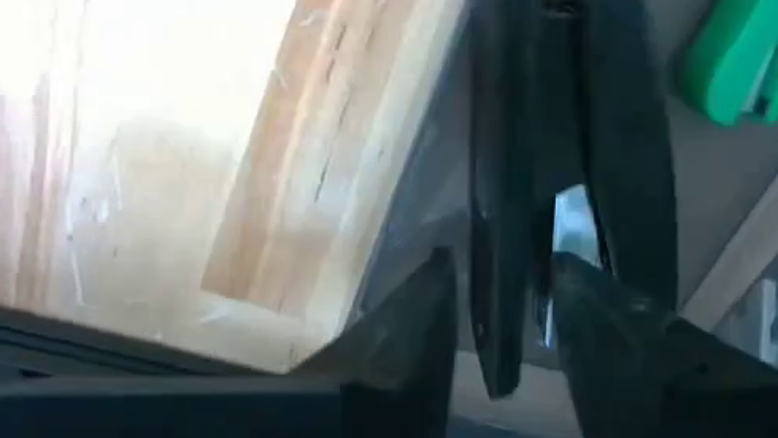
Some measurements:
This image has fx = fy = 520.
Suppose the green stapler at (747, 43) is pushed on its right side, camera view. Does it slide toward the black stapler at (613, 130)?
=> yes
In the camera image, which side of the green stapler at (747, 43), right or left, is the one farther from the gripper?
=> right
